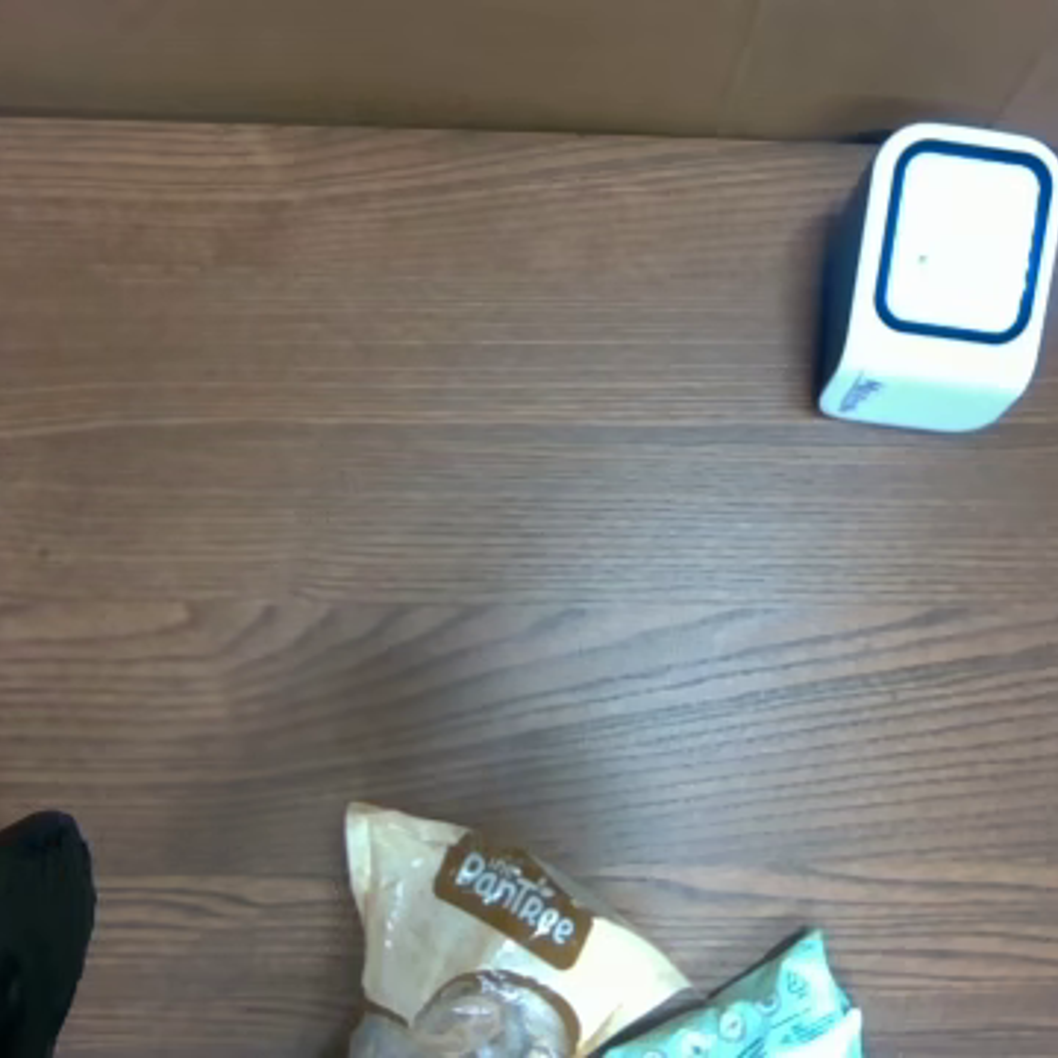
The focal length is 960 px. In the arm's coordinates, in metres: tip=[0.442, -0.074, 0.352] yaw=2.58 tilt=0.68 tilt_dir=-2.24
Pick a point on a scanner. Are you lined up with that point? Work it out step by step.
Scanner: at (941, 277)
Where the gripper would land if lowered straight down: (508, 773)
Offset right in the image ≈ 0.186 m
Offset up in the image ≈ 0.220 m
Image right, in the arm's axes = (cos(yaw), sin(yaw)) = (cos(2.58), sin(2.58)) = (-0.846, 0.533)
Image up, in the arm's axes = (-sin(yaw), cos(yaw)) = (-0.533, -0.846)
Move = offset right * image right + offset up * image up = 0.186 * (-0.846, 0.533) + 0.220 * (-0.533, -0.846) = (-0.275, -0.087) m
Goal = tip + move = (0.442, -0.074) + (-0.275, -0.087) = (0.167, -0.161) m
Length of the move = sqrt((-0.275)^2 + (-0.087)^2) = 0.288 m
Lined up (within 0.02 m)? 0.288 >= 0.02, so no
